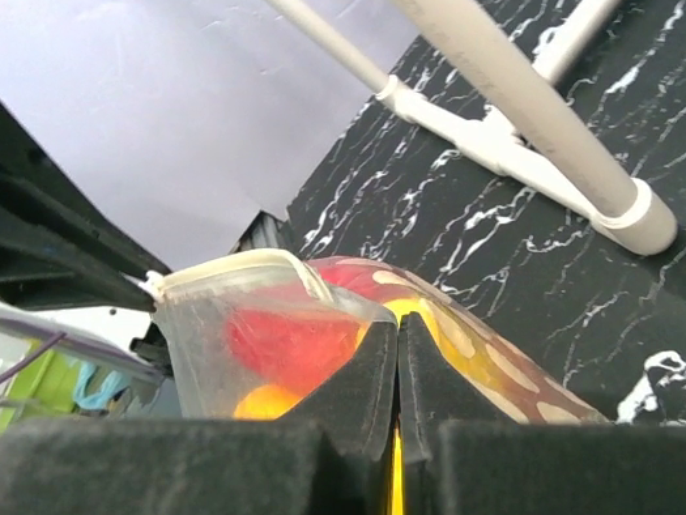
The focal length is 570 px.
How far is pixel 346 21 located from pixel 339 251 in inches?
12.65

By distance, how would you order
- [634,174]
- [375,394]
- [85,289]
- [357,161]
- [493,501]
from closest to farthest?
[493,501], [375,394], [85,289], [634,174], [357,161]

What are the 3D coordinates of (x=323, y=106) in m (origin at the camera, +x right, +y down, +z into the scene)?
(-0.026, -0.212, 0.799)

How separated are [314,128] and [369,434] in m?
0.77

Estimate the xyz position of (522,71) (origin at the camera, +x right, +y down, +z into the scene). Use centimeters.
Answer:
(7.9, -8.3, 24.3)

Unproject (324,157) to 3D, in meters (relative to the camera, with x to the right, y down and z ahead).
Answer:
(-0.024, -0.141, 0.804)

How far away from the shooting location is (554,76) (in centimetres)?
45.7

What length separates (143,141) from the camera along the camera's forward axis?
0.77 meters

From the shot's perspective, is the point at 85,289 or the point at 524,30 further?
the point at 524,30

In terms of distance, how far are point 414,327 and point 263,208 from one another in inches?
29.49

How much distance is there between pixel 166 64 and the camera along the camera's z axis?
0.73m

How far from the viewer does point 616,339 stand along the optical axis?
1.073ft

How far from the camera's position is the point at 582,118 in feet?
1.42

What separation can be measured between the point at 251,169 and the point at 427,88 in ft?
0.96

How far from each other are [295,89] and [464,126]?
34.1cm

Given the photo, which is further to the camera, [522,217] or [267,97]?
[267,97]

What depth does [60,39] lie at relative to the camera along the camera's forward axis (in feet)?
2.28

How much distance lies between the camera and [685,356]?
0.950 feet

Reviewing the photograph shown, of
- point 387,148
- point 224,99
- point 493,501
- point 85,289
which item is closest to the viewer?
point 493,501

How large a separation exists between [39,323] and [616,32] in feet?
1.88

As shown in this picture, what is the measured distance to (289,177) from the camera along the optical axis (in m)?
0.84

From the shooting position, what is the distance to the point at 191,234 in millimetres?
857

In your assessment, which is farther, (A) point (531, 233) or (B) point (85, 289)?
(A) point (531, 233)
